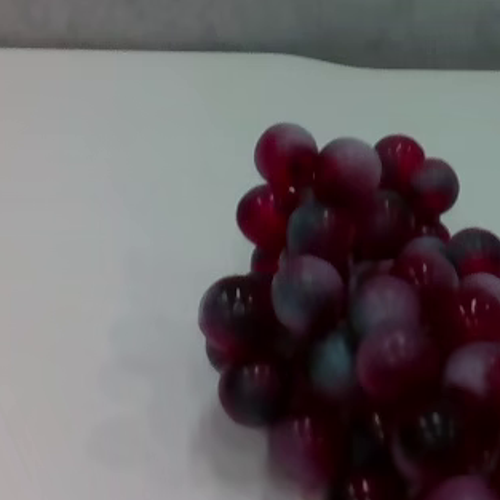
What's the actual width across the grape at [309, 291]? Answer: 1.8 cm
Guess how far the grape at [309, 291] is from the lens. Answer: 24.5 cm
